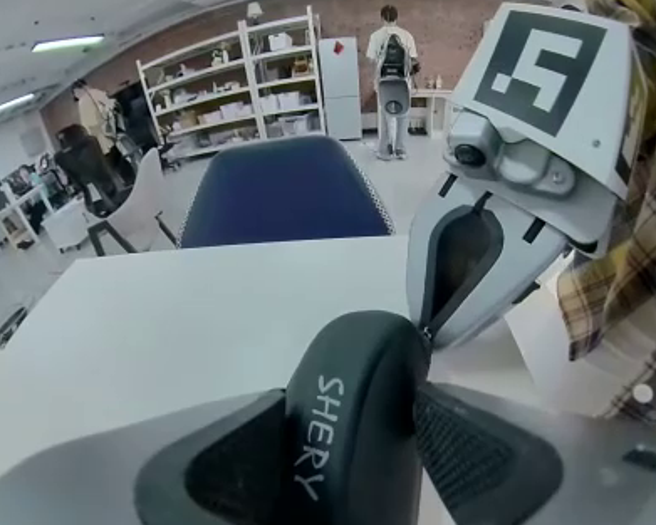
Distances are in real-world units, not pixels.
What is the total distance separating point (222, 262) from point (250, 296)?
0.073m

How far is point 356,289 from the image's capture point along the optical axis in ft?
0.764

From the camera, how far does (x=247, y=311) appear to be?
0.229 m

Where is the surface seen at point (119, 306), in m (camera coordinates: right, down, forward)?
(-0.245, 0.051, 0.254)

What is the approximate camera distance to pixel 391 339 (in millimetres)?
105

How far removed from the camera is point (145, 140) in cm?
393.7

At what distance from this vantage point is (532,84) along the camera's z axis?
7.6 centimetres

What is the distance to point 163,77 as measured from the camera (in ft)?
11.118

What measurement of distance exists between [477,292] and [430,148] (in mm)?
3901

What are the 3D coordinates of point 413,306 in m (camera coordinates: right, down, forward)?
(0.057, 0.029, 0.161)

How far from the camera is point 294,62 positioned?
3255 millimetres

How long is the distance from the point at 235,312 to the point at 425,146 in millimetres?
3965

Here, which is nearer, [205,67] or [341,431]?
[341,431]

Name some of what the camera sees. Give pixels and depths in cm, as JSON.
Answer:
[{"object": "case", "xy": [353, 460], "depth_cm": 7.5}]

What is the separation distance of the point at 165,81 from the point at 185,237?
16.064ft

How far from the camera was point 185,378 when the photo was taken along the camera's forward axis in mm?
181

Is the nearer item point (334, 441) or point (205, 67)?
point (334, 441)

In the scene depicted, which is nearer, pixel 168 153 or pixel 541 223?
pixel 541 223
